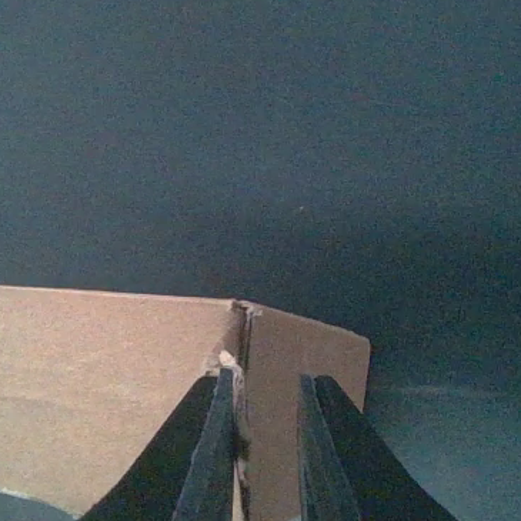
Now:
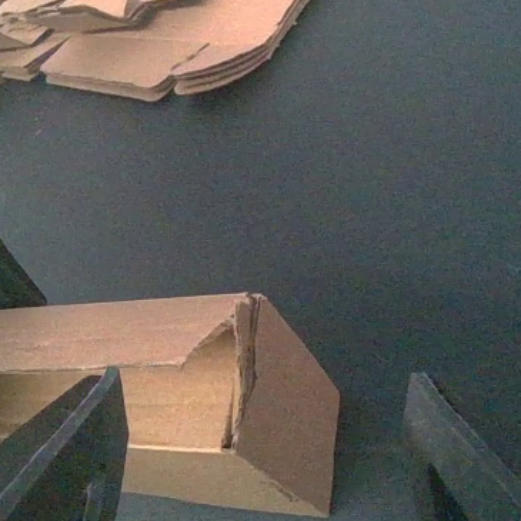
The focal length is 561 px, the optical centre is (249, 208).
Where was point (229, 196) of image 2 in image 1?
[210, 73]
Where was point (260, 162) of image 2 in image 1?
[244, 24]
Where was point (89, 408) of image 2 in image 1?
on the gripper
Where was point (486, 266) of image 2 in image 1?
out of view
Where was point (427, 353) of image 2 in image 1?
[471, 270]
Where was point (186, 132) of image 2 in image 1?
out of view
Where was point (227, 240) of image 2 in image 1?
[214, 132]
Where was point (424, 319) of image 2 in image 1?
[467, 226]
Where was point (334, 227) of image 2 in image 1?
[345, 108]
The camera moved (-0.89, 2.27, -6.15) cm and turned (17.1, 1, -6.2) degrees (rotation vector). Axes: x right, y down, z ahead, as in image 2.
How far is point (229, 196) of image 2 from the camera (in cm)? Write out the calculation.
Same point in image 1: (210, 73)
Lens distortion: small
With the camera's turn undone = (210, 73) rotated by (-17.1, -1, 6.2) degrees = (207, 239)
Parallax in y = 239 - 196 = 43 px
Pixels from centre = 239 - 208 = 31 px
Depth = (focal length * move down - pixels from centre * move ahead) / parallax = (561 * 2.27 - 31 * (-6.15)) / 43 = (1273.47 - (-190.65)) / 43 = 1464.12 / 43 = 34.0 cm
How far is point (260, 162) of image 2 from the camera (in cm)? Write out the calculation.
Same point in image 1: (244, 24)
Lens distortion: small
With the camera's turn undone = (244, 24) rotated by (-17.1, -1, 6.2) degrees = (245, 197)
Parallax in y = 197 - 162 = 35 px
Pixels from centre = 197 - 208 = -11 px
Depth = (focal length * move down - pixels from centre * move ahead) / parallax = (561 * 2.27 - (-11) * (-6.15)) / 35 = (1273.47 - 67.65) / 35 = 1205.82 / 35 = 34.5 cm
